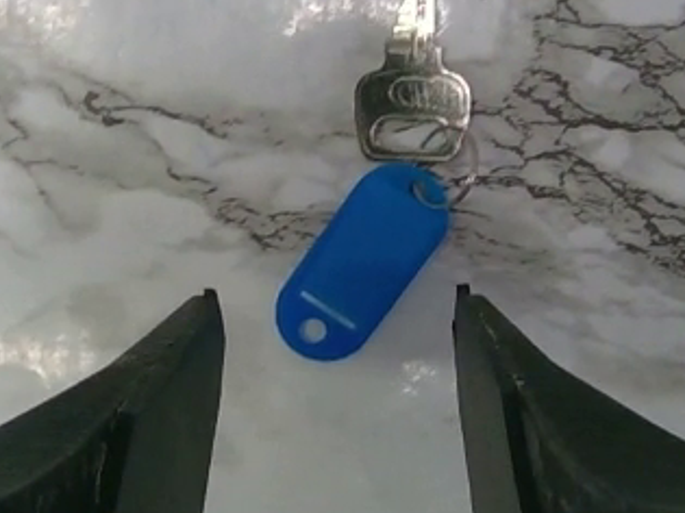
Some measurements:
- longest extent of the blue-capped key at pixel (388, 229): 4.9 cm
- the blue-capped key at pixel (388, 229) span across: 2.2 cm
